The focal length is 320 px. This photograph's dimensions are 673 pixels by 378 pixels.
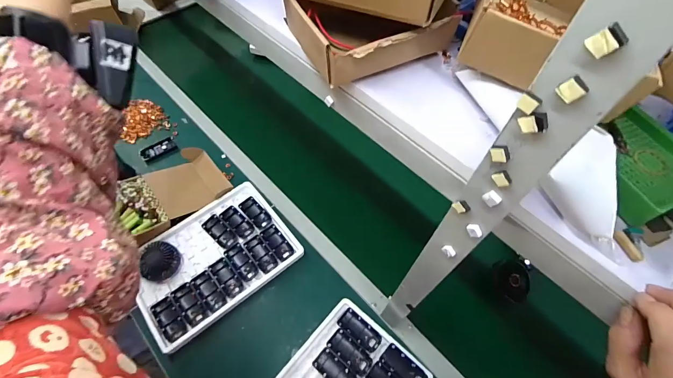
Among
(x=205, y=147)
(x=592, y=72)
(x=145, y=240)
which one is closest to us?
(x=592, y=72)

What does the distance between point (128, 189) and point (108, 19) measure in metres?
0.794

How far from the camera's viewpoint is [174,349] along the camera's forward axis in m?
0.678

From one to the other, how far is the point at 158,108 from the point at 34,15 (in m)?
0.896

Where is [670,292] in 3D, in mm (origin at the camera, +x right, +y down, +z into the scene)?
(252, 79, 244)

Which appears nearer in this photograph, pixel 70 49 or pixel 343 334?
pixel 70 49

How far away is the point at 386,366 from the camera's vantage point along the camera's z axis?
653 millimetres

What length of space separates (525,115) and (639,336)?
21.4 cm

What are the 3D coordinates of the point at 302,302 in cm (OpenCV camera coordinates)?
(-7.7, 25.8, 73.1)

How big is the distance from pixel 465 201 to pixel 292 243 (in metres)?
0.548

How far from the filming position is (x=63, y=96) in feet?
0.766

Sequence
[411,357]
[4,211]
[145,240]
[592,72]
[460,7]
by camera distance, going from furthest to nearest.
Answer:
[145,240]
[411,357]
[460,7]
[4,211]
[592,72]

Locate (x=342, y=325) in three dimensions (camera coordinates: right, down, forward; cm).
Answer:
(1.2, 29.3, 69.0)

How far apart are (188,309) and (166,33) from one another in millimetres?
1048

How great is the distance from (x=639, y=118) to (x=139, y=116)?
46.67 inches

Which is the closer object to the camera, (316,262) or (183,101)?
(316,262)

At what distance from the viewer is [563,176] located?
0.936 ft

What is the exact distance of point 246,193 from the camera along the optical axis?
2.763 feet

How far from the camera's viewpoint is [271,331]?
0.707 metres

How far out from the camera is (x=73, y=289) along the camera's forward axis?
19.5cm

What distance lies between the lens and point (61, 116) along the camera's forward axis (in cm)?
23.1

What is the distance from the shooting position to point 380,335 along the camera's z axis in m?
0.681

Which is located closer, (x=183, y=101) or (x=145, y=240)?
(x=145, y=240)
